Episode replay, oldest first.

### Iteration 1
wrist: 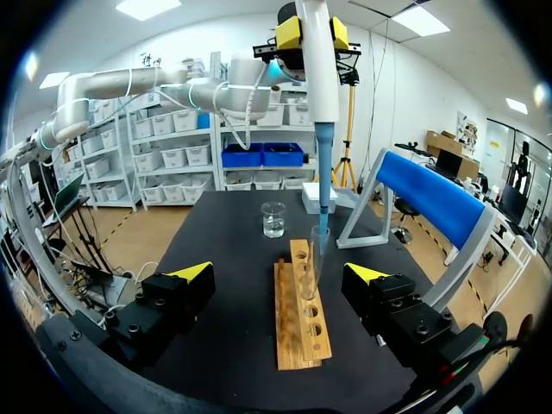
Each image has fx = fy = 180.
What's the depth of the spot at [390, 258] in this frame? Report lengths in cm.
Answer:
41.2 cm
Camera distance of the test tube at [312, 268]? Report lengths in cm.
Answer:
21.0 cm
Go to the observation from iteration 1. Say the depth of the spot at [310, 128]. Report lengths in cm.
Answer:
175.1 cm

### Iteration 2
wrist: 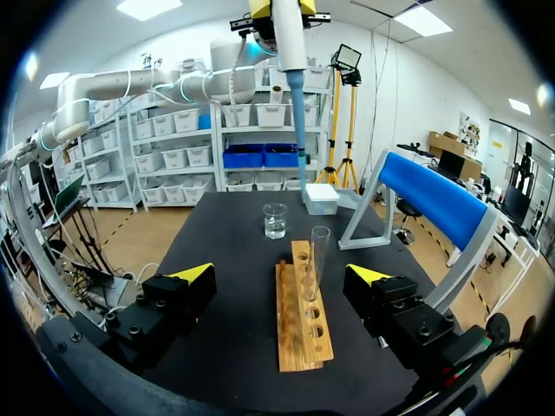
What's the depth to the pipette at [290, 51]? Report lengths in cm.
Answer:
11.6 cm
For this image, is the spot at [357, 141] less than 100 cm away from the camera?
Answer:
no
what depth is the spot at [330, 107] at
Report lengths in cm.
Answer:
160.0 cm
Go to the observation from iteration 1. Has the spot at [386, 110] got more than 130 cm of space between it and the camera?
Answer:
yes
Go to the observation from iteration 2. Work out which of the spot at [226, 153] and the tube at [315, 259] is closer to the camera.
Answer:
the tube at [315, 259]
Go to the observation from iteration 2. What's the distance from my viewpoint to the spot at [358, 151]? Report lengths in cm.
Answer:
238.6 cm
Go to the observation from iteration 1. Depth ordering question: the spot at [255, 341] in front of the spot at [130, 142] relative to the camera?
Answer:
yes
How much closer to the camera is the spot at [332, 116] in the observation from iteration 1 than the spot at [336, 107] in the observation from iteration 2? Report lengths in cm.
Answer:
142.1 cm
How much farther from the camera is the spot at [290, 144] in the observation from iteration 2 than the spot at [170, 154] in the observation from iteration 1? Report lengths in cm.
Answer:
52.0 cm
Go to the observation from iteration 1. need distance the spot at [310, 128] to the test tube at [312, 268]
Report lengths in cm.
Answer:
177.9 cm
